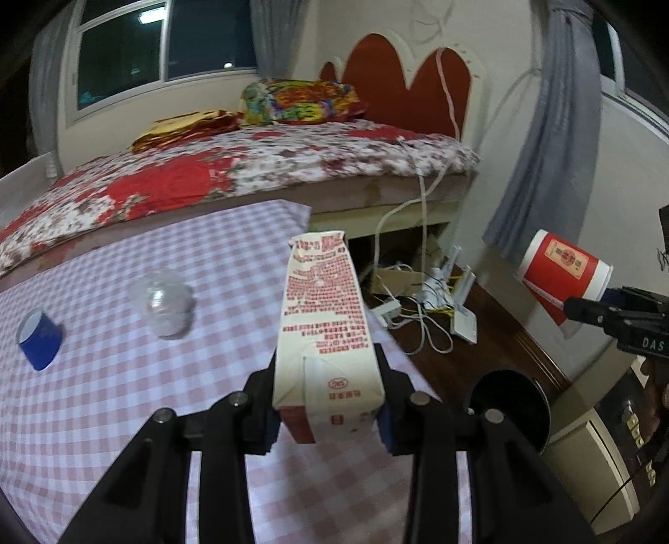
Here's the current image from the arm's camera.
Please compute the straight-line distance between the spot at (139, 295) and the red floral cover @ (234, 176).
343 mm
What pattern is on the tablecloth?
A checked gingham pattern
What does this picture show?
A black gripper holds a carton with red printing over a cloth-covered table in a bedroom, while another gripper at the right holds a red and white cup.
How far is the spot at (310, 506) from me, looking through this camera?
130 mm
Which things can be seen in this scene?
There is a bed, a pillow, a table, a carton, a red and white cup, a small blue object, a clear plastic item, curtains, white cables and a black bin.
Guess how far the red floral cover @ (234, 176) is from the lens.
473 mm
